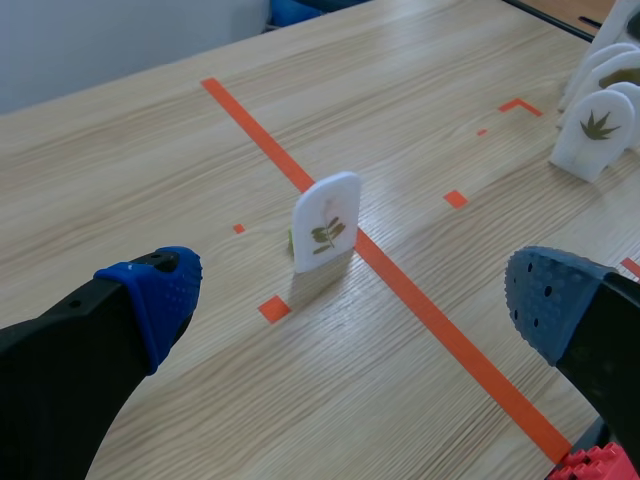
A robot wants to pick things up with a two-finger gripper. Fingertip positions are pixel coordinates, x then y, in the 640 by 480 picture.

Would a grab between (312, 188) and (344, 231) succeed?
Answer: Yes

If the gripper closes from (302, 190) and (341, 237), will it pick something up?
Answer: Yes

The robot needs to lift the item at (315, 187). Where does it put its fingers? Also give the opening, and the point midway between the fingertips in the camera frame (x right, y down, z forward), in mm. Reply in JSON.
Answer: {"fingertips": [[282, 228], [366, 191]], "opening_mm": 75, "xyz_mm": [2, -29, 301]}

